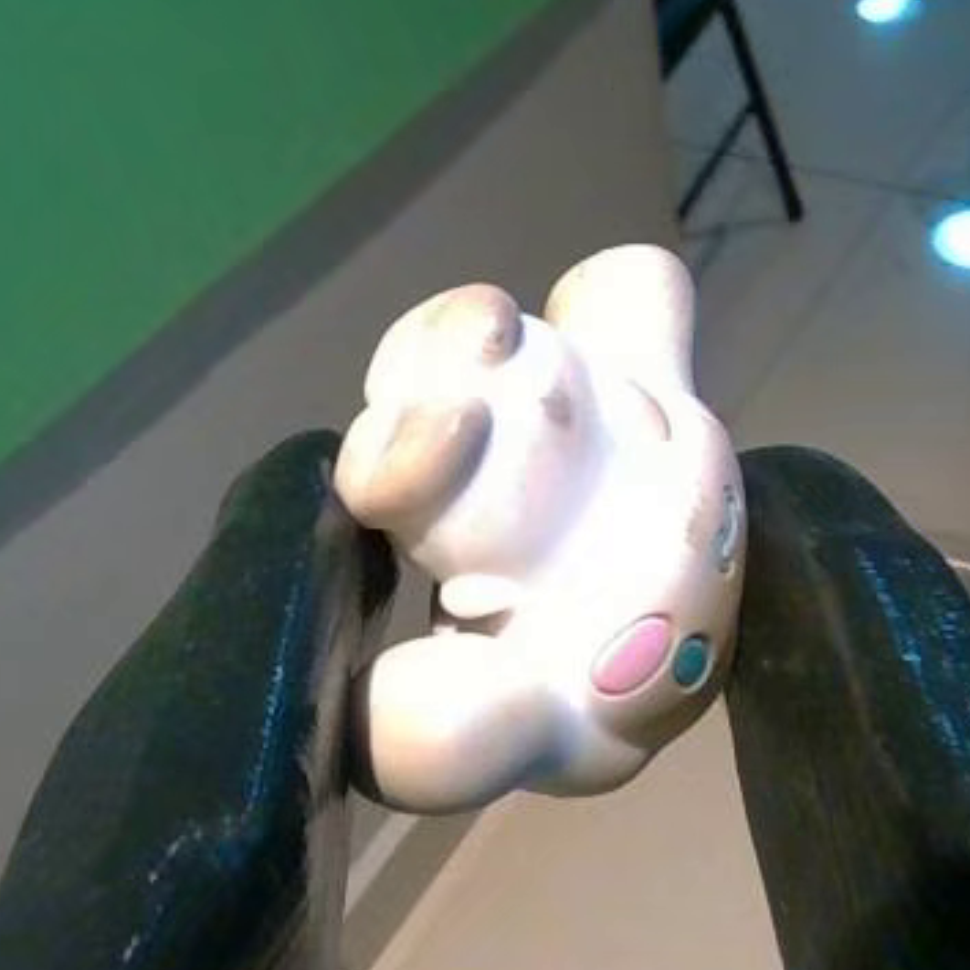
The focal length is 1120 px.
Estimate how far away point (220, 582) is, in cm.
7.5
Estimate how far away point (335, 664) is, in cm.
7.4
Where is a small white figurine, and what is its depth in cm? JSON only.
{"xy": [549, 535], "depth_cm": 8.1}
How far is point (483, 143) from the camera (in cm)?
72.6
